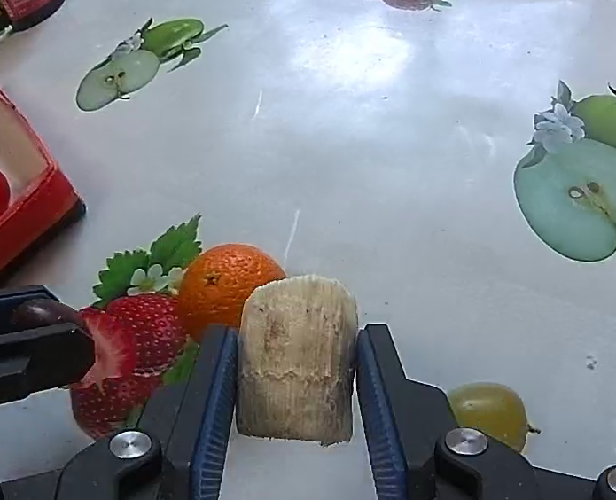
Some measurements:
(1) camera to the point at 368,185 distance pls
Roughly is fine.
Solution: 21 cm.
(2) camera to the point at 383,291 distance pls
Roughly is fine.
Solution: 18 cm.
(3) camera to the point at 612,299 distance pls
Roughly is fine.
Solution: 16 cm.
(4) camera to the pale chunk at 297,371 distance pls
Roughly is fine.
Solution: 11 cm.
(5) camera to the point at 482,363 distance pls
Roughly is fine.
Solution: 16 cm.
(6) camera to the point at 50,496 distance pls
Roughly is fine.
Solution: 7 cm.
